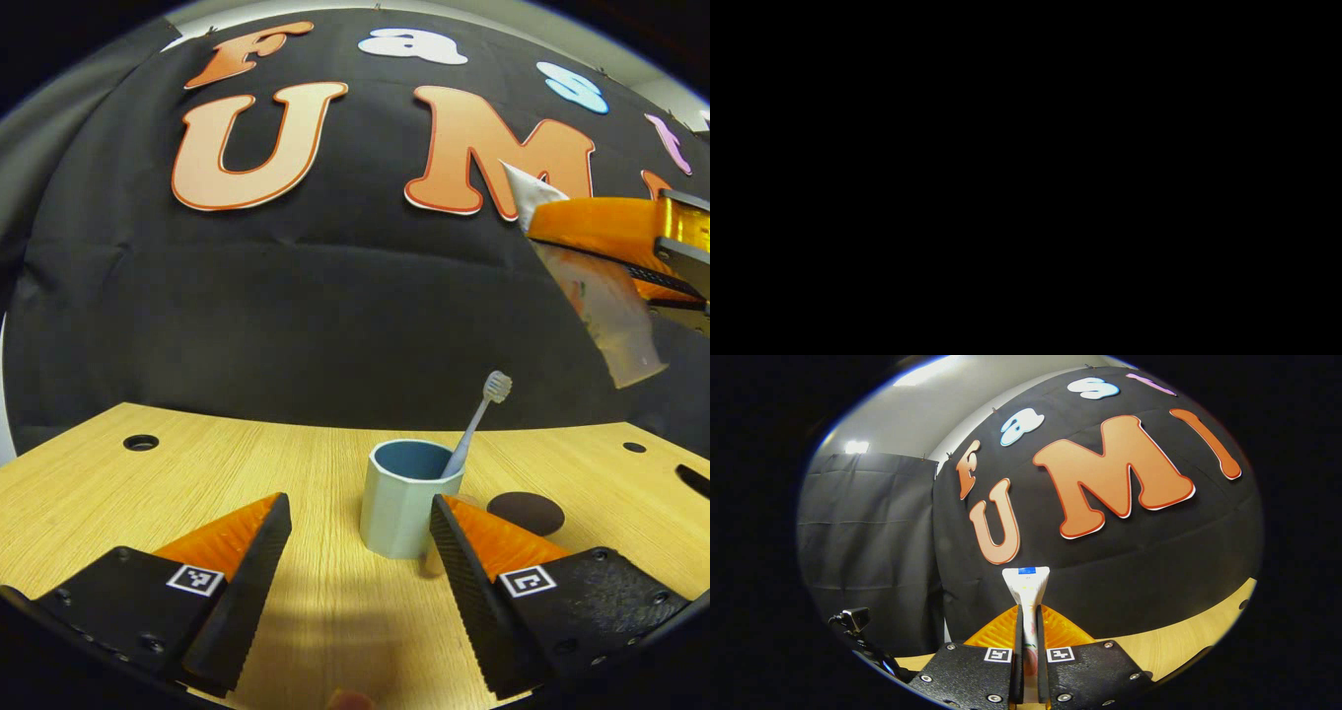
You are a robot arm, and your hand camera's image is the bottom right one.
Operator: The spot at (x=1018, y=449) — depth, in cm?
Robot: 46.6 cm
Operator: Depth reading at the spot at (x=1139, y=606), in cm?
Robot: 26.1 cm
Operator: Please compute the straight-line distance between the toothpaste tube at (x=1027, y=586) and the spot at (x=1100, y=549). Give it in cm.
Robot: 24.5 cm
Operator: Which object has the greater depth, the spot at (x=950, y=638) or the toothpaste tube at (x=1027, y=586)?
Robot: the spot at (x=950, y=638)
Operator: What's the camera depth reading for the spot at (x=1075, y=583), in cm?
Robot: 36.4 cm
Operator: Say which is more distant from the camera: the spot at (x=994, y=494) or the spot at (x=1100, y=549).
Robot: the spot at (x=994, y=494)
Operator: From the camera, how far is the spot at (x=958, y=482), in cm?
Robot: 76.8 cm
